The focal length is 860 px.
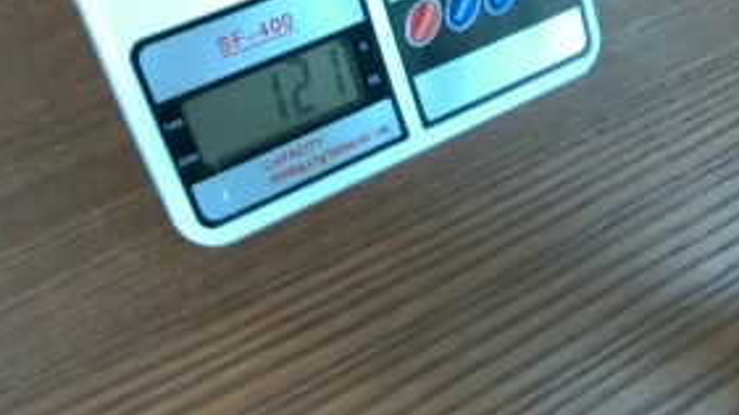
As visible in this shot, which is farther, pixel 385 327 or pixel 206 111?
pixel 385 327

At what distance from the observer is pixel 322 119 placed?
0.249m

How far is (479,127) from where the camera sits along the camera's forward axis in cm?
28.6

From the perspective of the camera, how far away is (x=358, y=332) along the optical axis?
28.0cm

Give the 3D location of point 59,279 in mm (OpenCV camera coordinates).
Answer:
(-86, 20, 245)

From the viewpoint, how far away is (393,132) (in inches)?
10.20

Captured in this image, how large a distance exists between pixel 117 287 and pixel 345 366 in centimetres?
7.6

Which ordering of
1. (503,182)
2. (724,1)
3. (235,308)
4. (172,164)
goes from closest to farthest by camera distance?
1. (172,164)
2. (235,308)
3. (503,182)
4. (724,1)

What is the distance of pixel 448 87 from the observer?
26.3cm

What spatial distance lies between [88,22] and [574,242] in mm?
180

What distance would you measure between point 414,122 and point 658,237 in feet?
0.387

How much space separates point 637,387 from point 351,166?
0.493ft

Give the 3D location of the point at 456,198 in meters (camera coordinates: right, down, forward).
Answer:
(0.030, -0.003, 0.287)

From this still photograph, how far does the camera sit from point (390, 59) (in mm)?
253

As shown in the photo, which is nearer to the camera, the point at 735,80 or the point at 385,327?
the point at 385,327

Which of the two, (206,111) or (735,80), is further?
(735,80)

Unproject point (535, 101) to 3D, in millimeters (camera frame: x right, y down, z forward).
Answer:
(58, -37, 293)

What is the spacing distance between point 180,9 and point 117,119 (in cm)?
4.0

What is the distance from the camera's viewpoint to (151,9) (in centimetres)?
22.2

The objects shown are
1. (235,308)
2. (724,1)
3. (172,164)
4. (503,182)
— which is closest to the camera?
(172,164)

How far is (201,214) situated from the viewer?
24.1cm

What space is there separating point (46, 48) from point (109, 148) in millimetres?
32

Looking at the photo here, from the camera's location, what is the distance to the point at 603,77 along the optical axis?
30.2 centimetres
